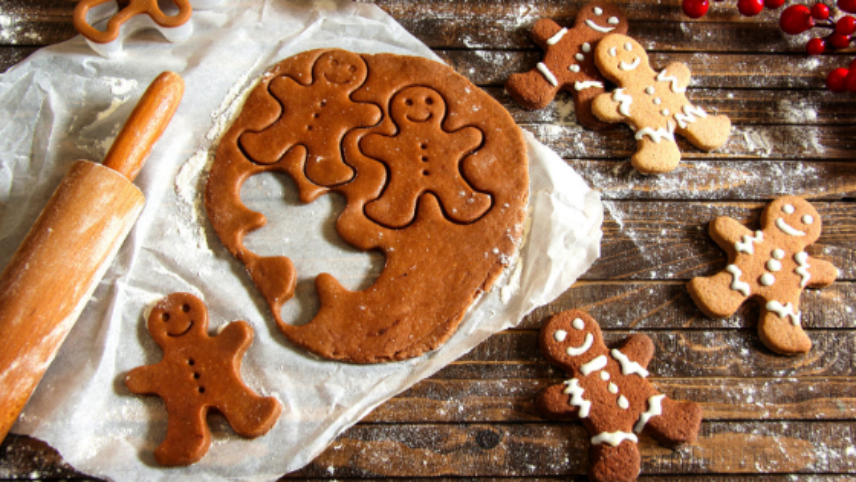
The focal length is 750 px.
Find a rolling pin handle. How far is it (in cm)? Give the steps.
Pixel: (145, 124)
Edge pixels: (118, 172), (176, 74)
Apparent span = sqrt((176 - 118)^2 + (172 - 74)^2) = 114 px
True span ≈ 8.0 cm
Distance from the camera = focal length * true span / apparent span = 750 * 8.0 / 114 = 52.6 cm
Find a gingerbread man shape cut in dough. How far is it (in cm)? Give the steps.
Pixel: (199, 380)
Edge pixels: (175, 293), (210, 446)
Apparent span = sqrt((210 - 175)^2 + (446 - 293)^2) = 157 px
True span ≈ 10.5 cm
Distance from the camera = focal length * true span / apparent span = 750 * 10.5 / 157 = 50.2 cm
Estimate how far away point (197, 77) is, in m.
0.591
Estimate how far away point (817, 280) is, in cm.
55.7
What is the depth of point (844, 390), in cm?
54.4
